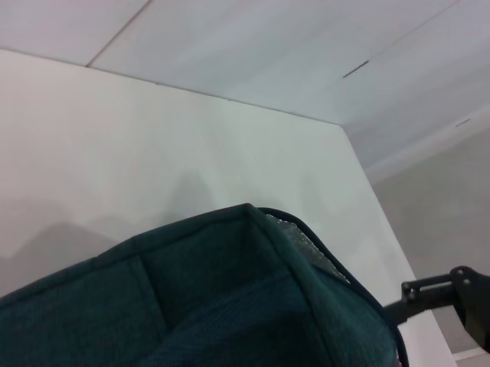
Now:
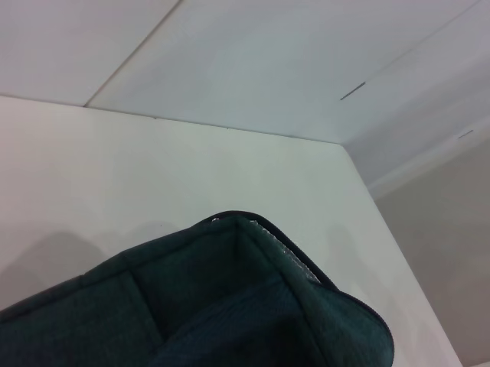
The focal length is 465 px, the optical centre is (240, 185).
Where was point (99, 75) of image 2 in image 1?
[104, 34]
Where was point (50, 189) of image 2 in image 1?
[51, 146]
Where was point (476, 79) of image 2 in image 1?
[478, 65]
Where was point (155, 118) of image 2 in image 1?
[157, 84]
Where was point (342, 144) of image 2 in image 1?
[341, 125]
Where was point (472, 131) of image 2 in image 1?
[470, 119]
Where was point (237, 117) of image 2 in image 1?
[239, 89]
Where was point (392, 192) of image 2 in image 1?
[387, 178]
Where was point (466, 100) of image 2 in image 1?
[467, 87]
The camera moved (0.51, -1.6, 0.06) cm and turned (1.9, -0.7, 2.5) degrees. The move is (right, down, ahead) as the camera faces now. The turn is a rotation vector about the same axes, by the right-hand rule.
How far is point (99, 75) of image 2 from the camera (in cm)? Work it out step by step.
In image 1: (104, 34)
Lens distortion: small
Without the rotation = (104, 34) rotated by (-1.9, 0.7, -2.5) degrees = (105, 57)
Shift in y = 57 - 75 = -18 px
Pixels from centre = 57 - 185 = -128 px
Depth = (focal length × move down - pixels from centre × move ahead) / shift = (465 × (-1.6) - (-128) × 0.06) / (-18) = (-744 - (-7.68)) / (-18) = -736.32 / (-18) = 40.9 cm
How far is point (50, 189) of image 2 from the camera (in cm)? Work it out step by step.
In image 1: (51, 146)
Lens distortion: small
Without the rotation = (51, 146) rotated by (-1.9, 0.7, -2.5) degrees = (57, 170)
Shift in y = 170 - 189 = -19 px
Pixels from centre = 170 - 185 = -15 px
Depth = (focal length × move down - pixels from centre × move ahead) / shift = (465 × (-1.6) - (-15) × 0.06) / (-19) = (-744 - (-0.9)) / (-19) = -743.1 / (-19) = 39.1 cm
